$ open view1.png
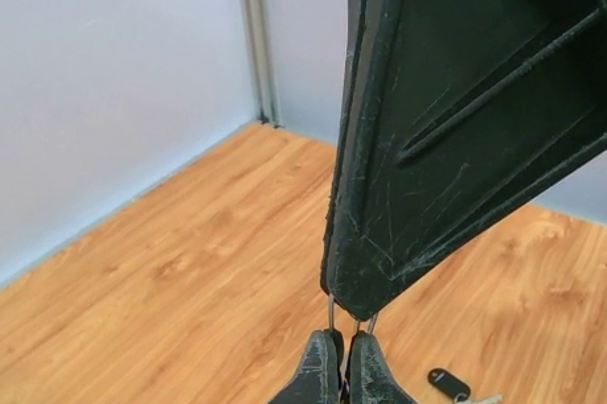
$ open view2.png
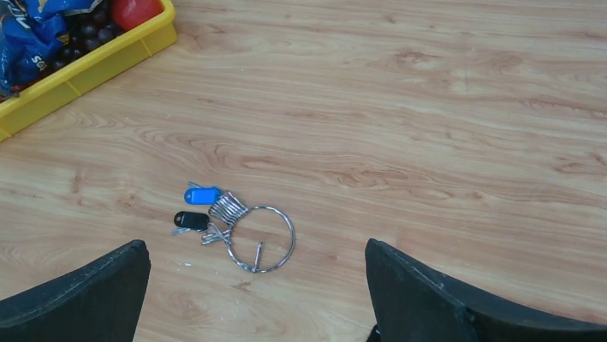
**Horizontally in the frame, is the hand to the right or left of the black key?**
right

